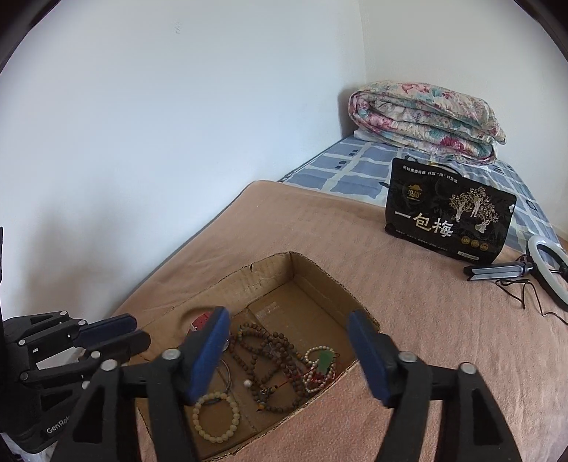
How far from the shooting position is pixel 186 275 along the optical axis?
368 mm

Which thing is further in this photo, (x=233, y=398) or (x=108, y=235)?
(x=108, y=235)

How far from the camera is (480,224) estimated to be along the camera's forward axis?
0.272 metres

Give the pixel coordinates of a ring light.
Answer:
(550, 279)

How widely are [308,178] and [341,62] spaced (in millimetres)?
683

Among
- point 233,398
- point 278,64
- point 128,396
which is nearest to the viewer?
point 128,396

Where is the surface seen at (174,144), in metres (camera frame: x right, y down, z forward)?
(-0.206, -0.168, 0.373)

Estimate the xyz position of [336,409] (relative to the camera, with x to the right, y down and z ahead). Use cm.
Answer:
(5.6, 19.0, 18.3)

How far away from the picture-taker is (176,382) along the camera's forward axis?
0.198 ft

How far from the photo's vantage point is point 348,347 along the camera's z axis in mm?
238

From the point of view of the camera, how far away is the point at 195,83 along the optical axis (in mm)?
358

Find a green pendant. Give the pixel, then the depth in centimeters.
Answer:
[323, 361], 21.5 centimeters

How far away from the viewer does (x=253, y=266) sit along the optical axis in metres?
0.289

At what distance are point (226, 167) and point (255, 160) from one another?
0.332 feet

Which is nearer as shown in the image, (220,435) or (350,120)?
(220,435)

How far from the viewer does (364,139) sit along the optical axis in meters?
0.947

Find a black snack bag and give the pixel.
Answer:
(447, 211)

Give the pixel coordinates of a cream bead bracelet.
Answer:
[214,438]

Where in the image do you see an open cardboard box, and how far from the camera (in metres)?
(270, 260), 0.297 metres

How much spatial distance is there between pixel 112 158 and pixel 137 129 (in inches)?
2.58

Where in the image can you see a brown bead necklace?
(270, 347)

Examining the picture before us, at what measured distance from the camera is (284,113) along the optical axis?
61.7cm

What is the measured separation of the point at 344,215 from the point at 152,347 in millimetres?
416
